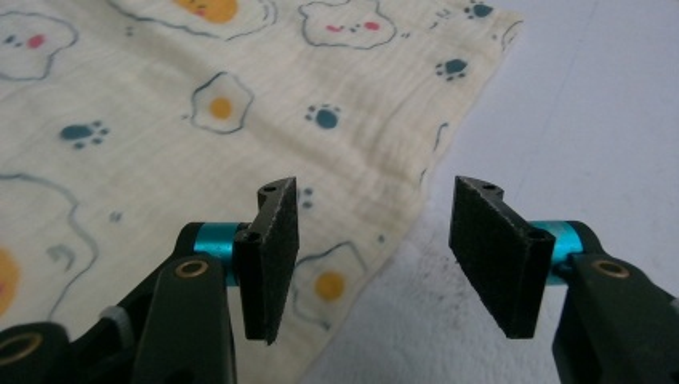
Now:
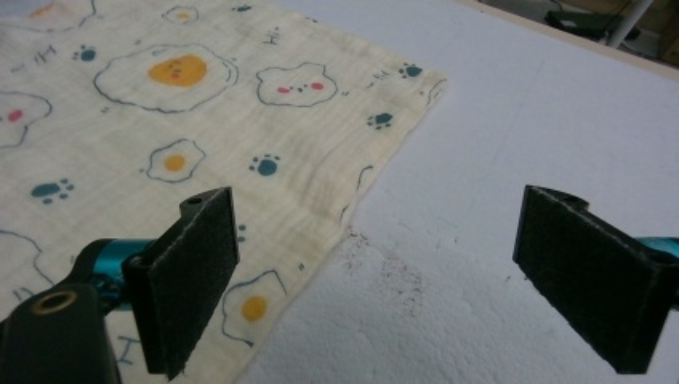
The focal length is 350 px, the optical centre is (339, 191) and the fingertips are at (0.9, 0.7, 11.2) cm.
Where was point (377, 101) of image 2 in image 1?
[444, 46]
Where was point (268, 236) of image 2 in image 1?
[338, 202]
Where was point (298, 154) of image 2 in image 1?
[362, 105]
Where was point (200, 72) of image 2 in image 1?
[231, 8]
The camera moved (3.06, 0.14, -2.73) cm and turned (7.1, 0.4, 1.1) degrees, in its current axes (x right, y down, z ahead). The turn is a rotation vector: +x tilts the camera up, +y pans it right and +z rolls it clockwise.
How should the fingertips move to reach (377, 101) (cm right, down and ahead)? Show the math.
Match in image 1: (444, 46)
Lens distortion: small
Corrected for the turn = (444, 46) rotated by (-7.1, -0.4, -1.1) degrees = (435, 93)
Parallax in x = 435 − 377 = 58 px
Pixels from centre = 435 − 339 = 96 px
Depth = (focal length × move right − pixels from centre × move ahead) / parallax = (350 × 3.06 − 96 × (-2.73)) / 58 = (1071 − (-262.08)) / 58 = 1333.08 / 58 = 23.0 cm
Right of the camera = (x − centre x) × depth / focal length = (377 − 339) × 23.0 / 350 = 2.5 cm
Down from the camera = (y − centre y) × depth / focal length = (101 − 191) × 23.0 / 350 = -5.9 cm
From the fingertips = (right, down, depth) − fingertips = (2.5, -5.9, 23.0) − (0.9, 0.7, 11.2) = (1.6, -6.6, 11.8) cm
Between the fingers? no
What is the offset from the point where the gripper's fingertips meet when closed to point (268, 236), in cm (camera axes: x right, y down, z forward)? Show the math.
Match in image 1: (338, 202)
Lens distortion: small
Corrected for the turn = (338, 202) rotated by (-7.1, -0.4, -1.1) degrees = (336, 246)
Parallax in x = 336 − 268 = 68 px
Pixels from centre = 336 − 339 = -3 px
Depth = (focal length × move right − pixels from centre × move ahead) / parallax = (350 × 3.06 − (-3) × (-2.73)) / 68 = (1071 − 8.19) / 68 = 1062.81 / 68 = 15.6 cm
Right of the camera = (x − centre x) × depth / focal length = (268 − 339) × 15.6 / 350 = -3.2 cm
Down from the camera = (y − centre y) × depth / focal length = (236 − 191) × 15.6 / 350 = 2.0 cm
From the fingertips = (right, down, depth) − fingertips = (-3.2, 2.0, 15.6) − (0.9, 0.7, 11.2) = (-4.1, 1.3, 4.4) cm
Between the fingers? no
